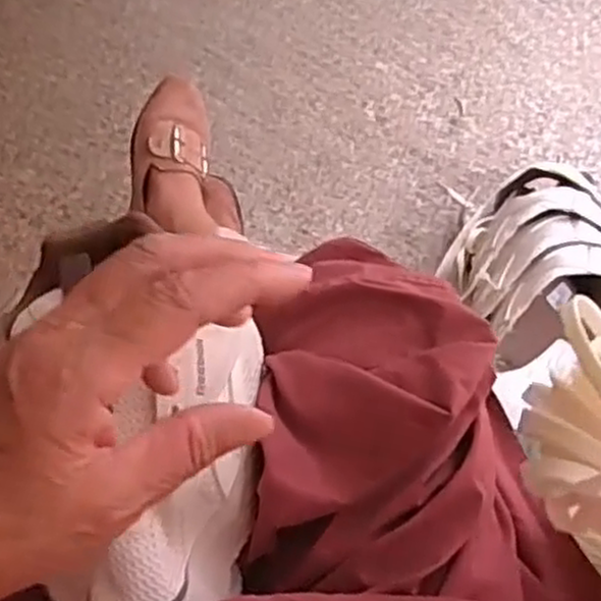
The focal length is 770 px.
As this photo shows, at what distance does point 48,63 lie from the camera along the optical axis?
1184 mm

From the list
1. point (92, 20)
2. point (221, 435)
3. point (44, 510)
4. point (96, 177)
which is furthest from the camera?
point (92, 20)

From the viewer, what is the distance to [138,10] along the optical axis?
4.052 ft

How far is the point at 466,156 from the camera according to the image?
1023mm

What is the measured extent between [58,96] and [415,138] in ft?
1.75

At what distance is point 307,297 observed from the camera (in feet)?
1.49

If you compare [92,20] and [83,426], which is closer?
[83,426]

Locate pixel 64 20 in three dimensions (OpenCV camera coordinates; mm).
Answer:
(-379, -449, 1230)

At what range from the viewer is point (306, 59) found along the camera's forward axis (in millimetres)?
1141

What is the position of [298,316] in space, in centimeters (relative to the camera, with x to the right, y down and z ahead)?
(-0.1, 0.9, 45.7)

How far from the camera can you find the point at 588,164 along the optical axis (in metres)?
1.00

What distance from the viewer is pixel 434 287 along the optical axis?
45.4 centimetres

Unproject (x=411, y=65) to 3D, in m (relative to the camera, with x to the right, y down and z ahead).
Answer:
(0.160, -0.341, 1.115)

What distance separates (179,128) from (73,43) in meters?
0.52

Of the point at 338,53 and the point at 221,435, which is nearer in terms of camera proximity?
the point at 221,435

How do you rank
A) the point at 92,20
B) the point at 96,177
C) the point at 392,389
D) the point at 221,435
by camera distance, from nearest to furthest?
the point at 221,435 < the point at 392,389 < the point at 96,177 < the point at 92,20

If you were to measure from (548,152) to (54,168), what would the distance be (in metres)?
0.68

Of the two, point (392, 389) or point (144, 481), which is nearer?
point (144, 481)

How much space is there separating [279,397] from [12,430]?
0.21 metres

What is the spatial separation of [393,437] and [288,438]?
2.19 inches

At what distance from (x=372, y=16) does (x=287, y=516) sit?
0.96 meters

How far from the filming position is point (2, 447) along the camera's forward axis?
0.742ft

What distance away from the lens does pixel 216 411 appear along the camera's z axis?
255mm
